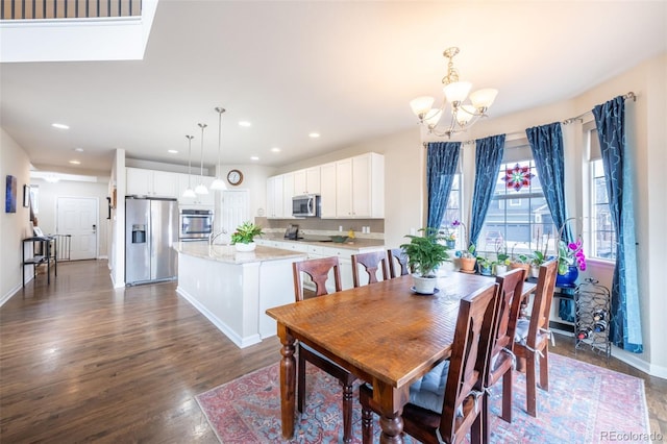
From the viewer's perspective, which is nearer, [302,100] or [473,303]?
[473,303]

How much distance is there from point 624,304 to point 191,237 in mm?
6507

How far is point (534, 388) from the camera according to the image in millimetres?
1727

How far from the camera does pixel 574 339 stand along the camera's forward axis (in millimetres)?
2828

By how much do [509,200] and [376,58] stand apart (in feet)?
8.24

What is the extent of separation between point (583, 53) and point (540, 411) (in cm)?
267

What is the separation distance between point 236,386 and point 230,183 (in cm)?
497

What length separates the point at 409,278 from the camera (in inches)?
94.0

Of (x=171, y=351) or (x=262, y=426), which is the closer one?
(x=262, y=426)

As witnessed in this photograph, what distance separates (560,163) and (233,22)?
3.38 meters

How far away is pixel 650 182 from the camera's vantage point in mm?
2223

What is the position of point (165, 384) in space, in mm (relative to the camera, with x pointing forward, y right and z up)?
(2105, -1306, -1258)

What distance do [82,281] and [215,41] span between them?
5.93m

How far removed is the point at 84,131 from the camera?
159 inches

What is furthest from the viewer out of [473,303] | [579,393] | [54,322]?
[54,322]

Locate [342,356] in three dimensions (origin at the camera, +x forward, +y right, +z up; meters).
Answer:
(1.07, 0.03, -0.53)

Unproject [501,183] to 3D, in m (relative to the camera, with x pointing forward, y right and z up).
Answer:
(3.50, 2.17, 0.49)

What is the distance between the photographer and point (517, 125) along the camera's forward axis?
3.33 m

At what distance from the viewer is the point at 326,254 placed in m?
4.48

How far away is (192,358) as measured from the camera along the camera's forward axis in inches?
98.5

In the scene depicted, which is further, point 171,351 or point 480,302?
point 171,351

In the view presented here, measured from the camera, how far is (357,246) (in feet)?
13.8

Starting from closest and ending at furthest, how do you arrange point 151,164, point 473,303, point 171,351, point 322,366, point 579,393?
point 473,303, point 322,366, point 579,393, point 171,351, point 151,164
